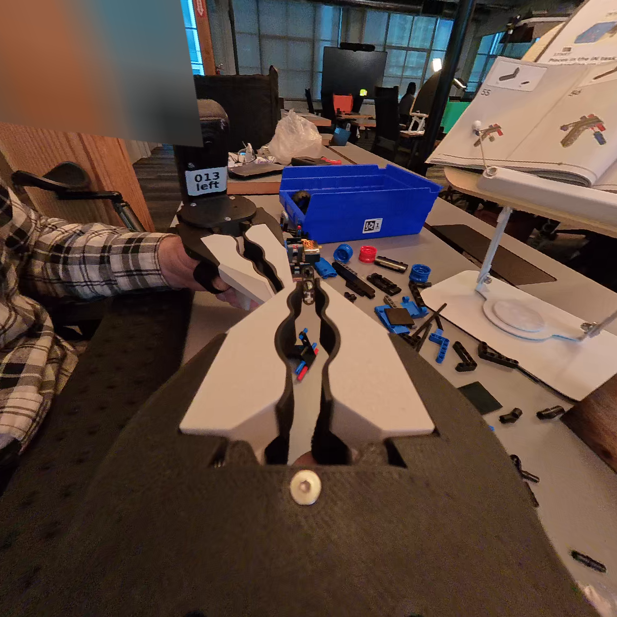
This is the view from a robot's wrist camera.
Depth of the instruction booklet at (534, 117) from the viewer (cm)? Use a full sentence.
From where the picture was taken, the instruction booklet at (534, 117) is about 28.3 centimetres away.

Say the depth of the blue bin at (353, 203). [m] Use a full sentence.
The estimated depth of the blue bin at (353, 203) from the camera is 0.482 metres.

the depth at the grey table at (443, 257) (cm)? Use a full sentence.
The camera sees the grey table at (443, 257) at a depth of 50.4 centimetres.

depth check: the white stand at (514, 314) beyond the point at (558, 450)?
Yes.

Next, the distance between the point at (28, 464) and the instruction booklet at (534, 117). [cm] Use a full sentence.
As the crow flies, the point at (28, 464) to the instruction booklet at (534, 117) is 56.3 centimetres.

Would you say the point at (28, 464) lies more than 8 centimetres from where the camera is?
Yes.

